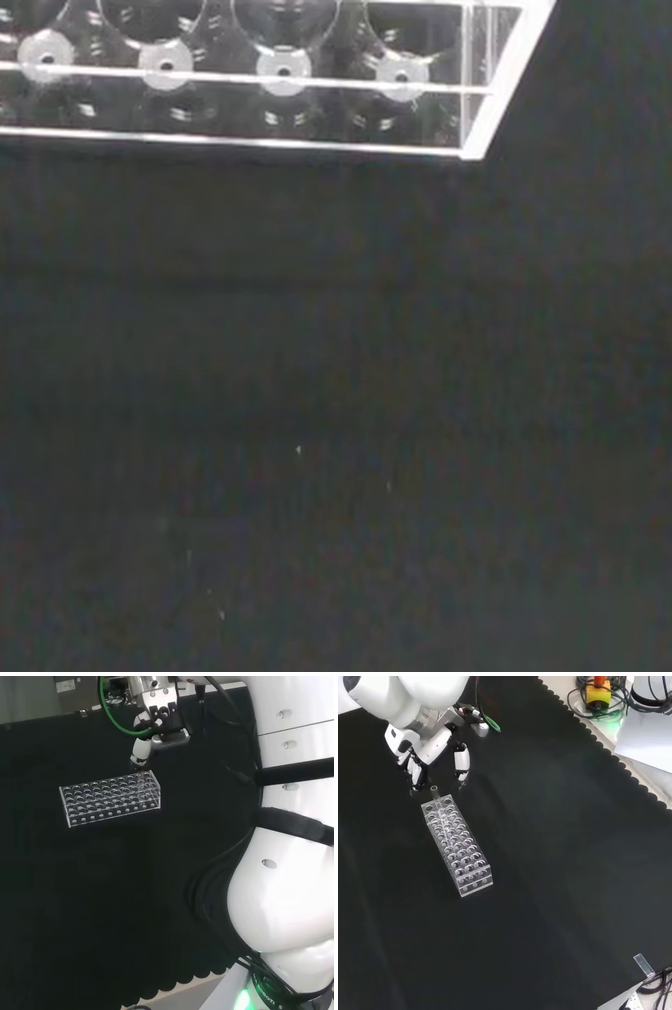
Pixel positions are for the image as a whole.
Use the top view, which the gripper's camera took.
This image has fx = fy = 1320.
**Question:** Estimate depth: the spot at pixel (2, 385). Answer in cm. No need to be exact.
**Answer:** Estimated at 26 centimeters.

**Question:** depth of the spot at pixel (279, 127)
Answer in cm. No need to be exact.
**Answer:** I'd say 27 centimeters.

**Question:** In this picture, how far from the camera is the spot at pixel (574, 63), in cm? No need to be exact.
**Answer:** The spot at pixel (574, 63) sits about 28 centimeters away.

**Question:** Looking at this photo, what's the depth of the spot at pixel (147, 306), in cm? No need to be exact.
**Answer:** 26 centimeters.

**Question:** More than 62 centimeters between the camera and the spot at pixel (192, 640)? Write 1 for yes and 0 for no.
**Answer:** 0

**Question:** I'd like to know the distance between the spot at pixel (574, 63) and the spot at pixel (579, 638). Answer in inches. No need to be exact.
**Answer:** About 5 inches apart.

